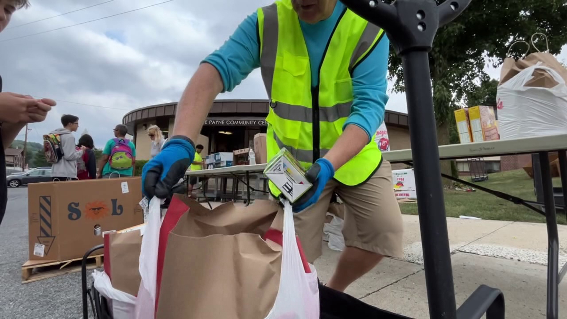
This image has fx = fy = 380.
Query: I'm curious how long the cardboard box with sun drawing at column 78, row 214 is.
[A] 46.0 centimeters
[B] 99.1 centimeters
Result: B
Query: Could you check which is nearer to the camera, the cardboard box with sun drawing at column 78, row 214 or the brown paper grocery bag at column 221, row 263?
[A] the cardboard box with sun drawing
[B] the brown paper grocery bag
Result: B
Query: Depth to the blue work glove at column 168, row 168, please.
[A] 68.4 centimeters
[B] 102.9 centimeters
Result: B
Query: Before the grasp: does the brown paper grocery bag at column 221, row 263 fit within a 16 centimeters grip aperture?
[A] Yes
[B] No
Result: B
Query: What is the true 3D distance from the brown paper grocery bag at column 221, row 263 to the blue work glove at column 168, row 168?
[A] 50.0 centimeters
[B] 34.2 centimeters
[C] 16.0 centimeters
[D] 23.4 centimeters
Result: B
